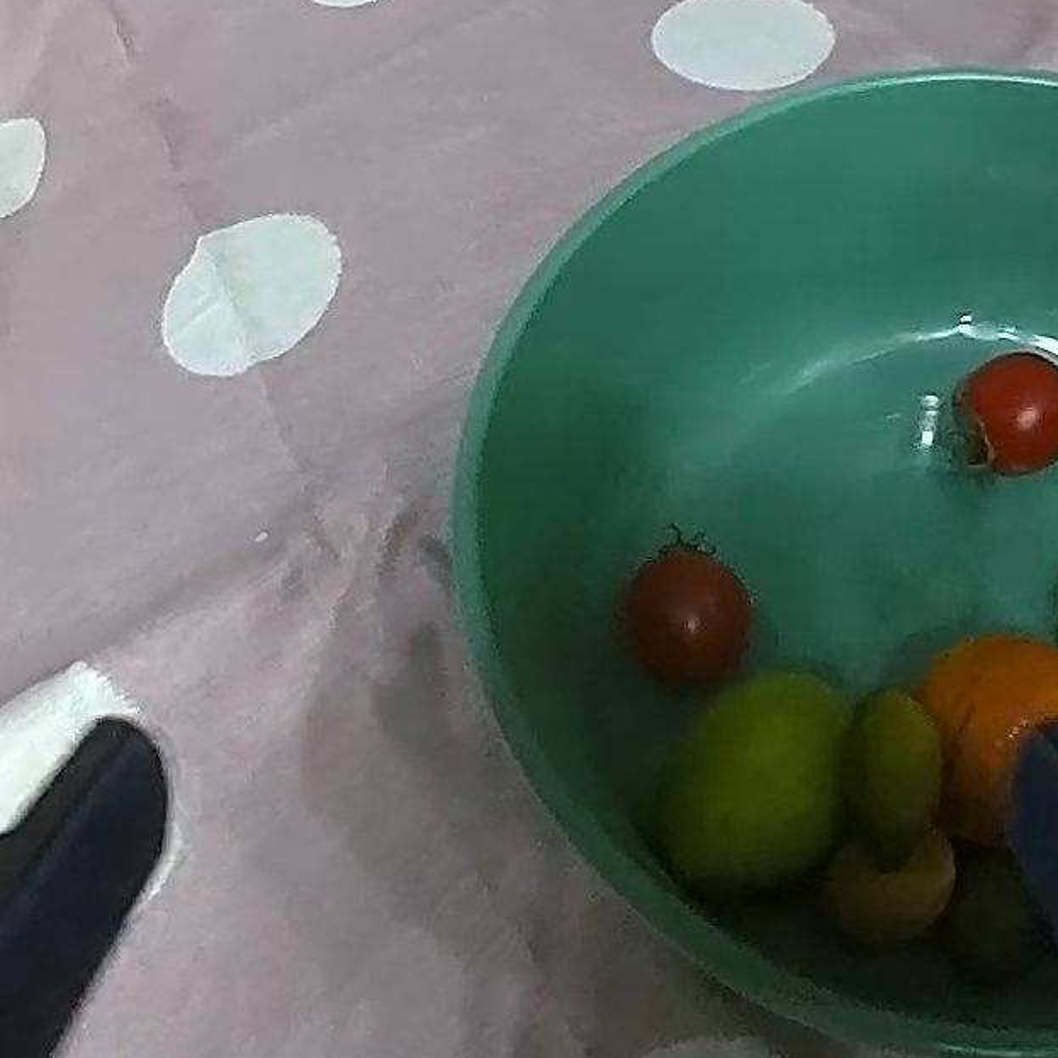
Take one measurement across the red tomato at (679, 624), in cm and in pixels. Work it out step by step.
True size ≈ 2.8 cm
Edges: (642, 662), (732, 572)
Size in pixels = √((732 - 642)² + (662 - 572)²) = 127 px
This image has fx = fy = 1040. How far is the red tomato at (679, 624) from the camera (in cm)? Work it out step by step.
Depth = focal length · true size / size in pixels = 1040 · 2.8 / 127 = 22.9 cm
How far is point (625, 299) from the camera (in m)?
0.223
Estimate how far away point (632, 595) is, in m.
0.225
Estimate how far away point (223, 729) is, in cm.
22.6
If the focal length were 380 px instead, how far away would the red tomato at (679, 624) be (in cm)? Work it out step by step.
Depth = focal length · true size / size in pixels = 380 · 2.8 / 127 = 8.4 cm
